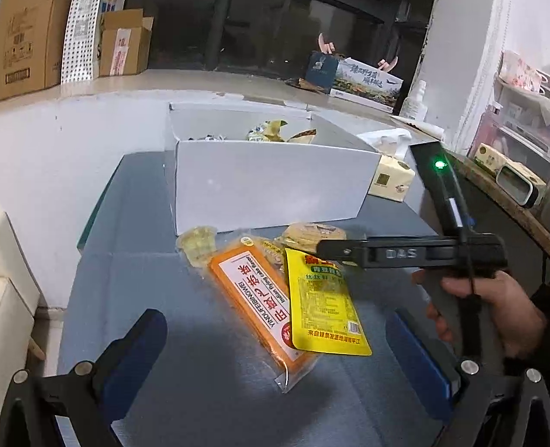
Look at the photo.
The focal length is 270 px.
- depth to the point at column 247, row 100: 49.7 cm
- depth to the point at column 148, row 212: 33.3 cm
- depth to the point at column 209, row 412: 15.6 cm
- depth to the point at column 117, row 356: 6.8 cm
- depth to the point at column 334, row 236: 31.6 cm
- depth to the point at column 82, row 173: 46.2 cm
